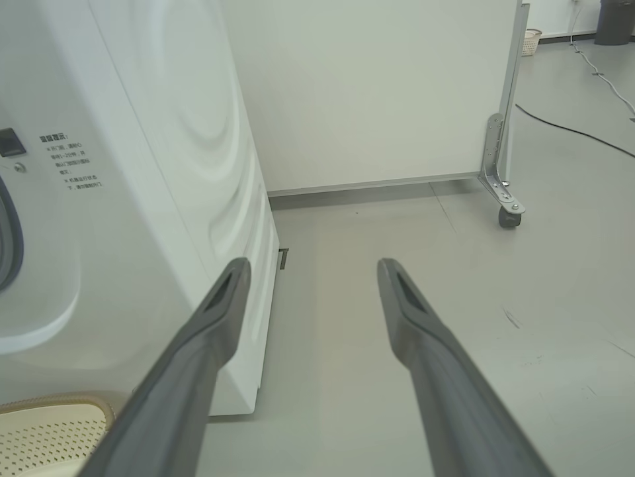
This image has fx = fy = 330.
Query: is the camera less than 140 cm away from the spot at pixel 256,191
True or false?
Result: true
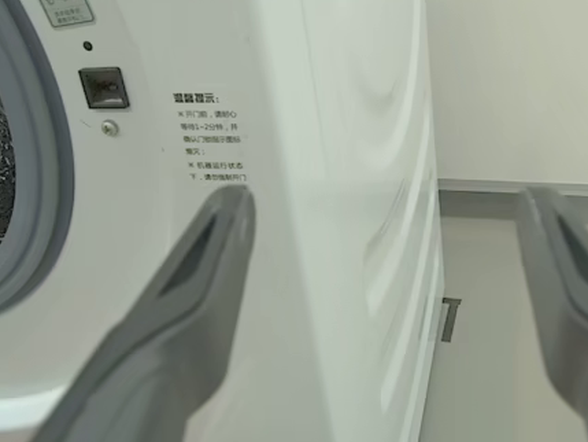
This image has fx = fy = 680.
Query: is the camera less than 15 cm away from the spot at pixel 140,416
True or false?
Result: true
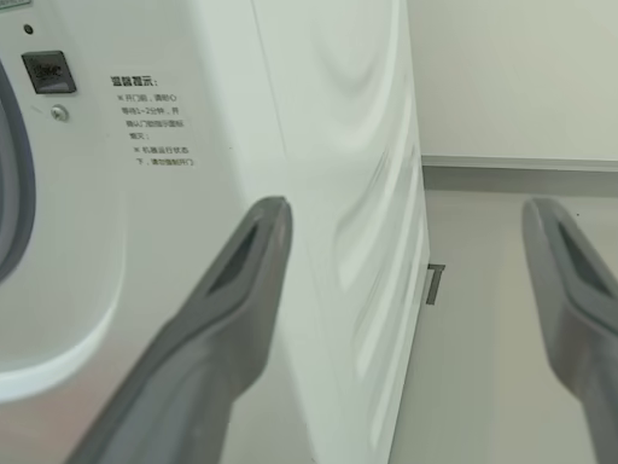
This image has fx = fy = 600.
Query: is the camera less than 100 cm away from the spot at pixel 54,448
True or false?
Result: true
